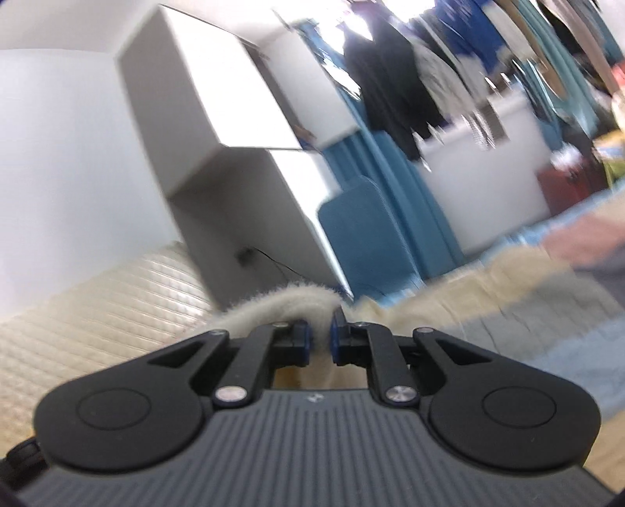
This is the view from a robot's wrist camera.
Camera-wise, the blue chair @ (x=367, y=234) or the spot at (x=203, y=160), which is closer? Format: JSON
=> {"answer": "spot at (x=203, y=160)"}
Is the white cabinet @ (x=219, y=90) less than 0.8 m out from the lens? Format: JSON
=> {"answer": false}
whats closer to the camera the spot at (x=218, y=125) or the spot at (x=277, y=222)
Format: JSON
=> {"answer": "spot at (x=218, y=125)"}
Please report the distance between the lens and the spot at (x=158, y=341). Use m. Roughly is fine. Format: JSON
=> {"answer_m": 1.0}
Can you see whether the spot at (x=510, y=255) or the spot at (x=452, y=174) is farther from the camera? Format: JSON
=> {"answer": "spot at (x=452, y=174)"}
